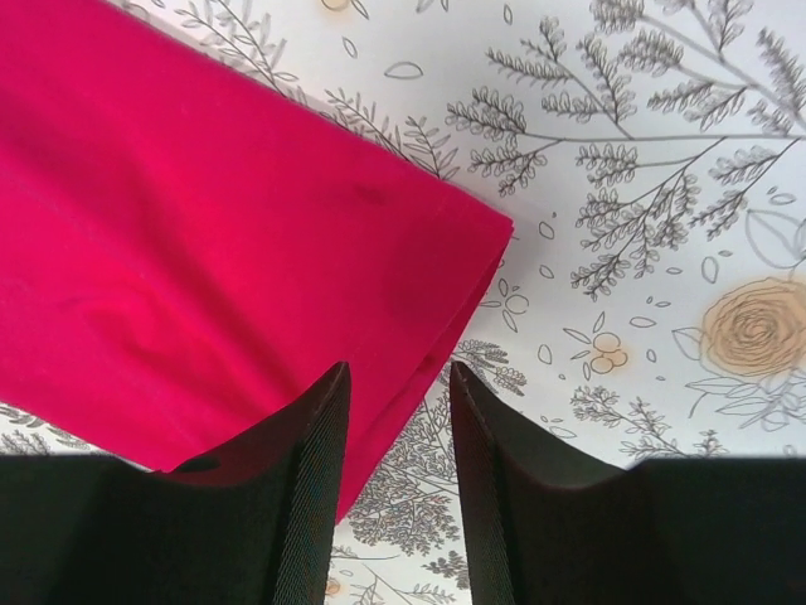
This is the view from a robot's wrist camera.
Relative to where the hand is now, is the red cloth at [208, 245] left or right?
left

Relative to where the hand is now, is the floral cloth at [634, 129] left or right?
right

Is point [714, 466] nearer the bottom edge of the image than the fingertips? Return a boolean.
true

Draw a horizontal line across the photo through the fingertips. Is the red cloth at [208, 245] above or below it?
above

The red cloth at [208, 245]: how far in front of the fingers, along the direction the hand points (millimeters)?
about 56 millimeters

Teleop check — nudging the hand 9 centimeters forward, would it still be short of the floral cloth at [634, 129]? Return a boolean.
false

